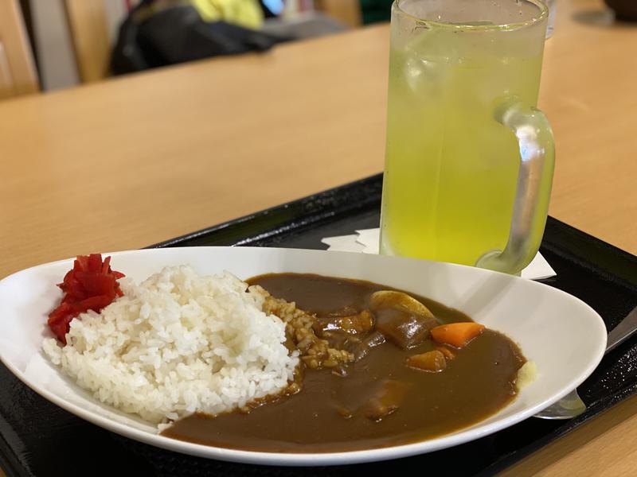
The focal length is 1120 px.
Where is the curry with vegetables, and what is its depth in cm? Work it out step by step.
Pixel: (366, 372)
Edge pixels: (162, 432), (519, 350)
Size in the image = sqrt((519 - 162)**2 + (432 - 350)**2) = 366 px
Actual size ~ 17.9 cm
Depth = focal length * actual size / size in the image = 1120 * 17.9 / 366 = 54.8 cm
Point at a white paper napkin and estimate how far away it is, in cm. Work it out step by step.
Pixel: (373, 241)
Edge pixels: (322, 239), (553, 271)
Size in the image = sqrt((553 - 322)**2 + (271 - 239)**2) = 233 px
Actual size ~ 14.6 cm
Depth = focal length * actual size / size in the image = 1120 * 14.6 / 233 = 70.2 cm
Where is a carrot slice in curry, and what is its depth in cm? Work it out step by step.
Pixel: (456, 333)
Edge pixels: (431, 336), (483, 329)
Size in the image = sqrt((483 - 431)**2 + (336 - 329)**2) = 52 px
Actual size ~ 2.7 cm
Depth = focal length * actual size / size in the image = 1120 * 2.7 / 52 = 58.2 cm
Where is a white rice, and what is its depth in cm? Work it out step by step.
Pixel: (177, 347)
Edge pixels: (45, 351), (296, 351)
Size in the image = 296 - 45 = 251 px
Actual size ~ 12.2 cm
Depth = focal length * actual size / size in the image = 1120 * 12.2 / 251 = 54.4 cm
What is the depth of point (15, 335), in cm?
54.8
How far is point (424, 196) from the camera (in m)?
0.646
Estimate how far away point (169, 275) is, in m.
0.573
